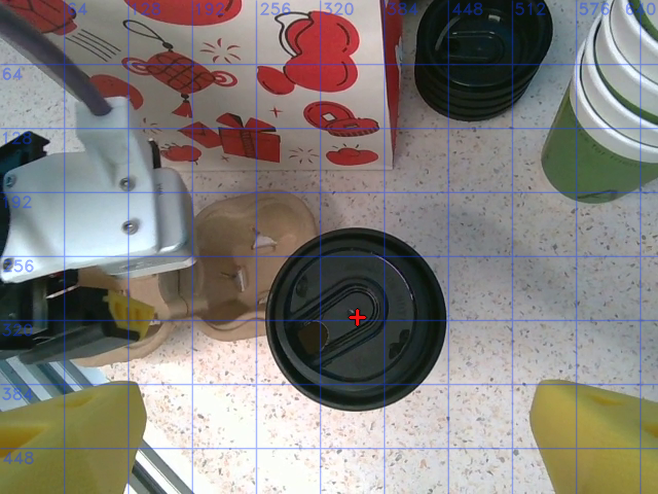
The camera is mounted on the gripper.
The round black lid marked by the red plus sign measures 0.085 meters across.
